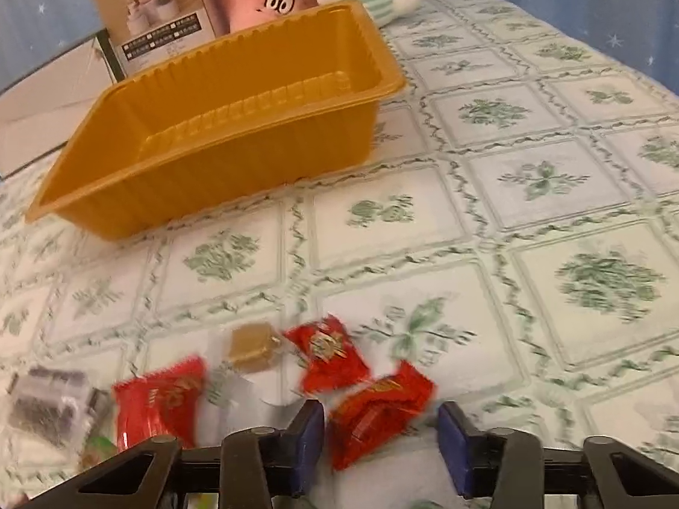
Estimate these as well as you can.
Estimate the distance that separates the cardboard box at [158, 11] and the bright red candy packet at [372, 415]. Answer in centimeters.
54 centimeters
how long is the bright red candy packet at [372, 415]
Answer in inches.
2 inches
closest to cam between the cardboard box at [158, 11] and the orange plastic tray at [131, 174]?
The orange plastic tray
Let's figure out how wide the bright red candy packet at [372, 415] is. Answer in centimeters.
2 centimeters
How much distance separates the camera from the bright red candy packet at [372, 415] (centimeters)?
16 centimeters
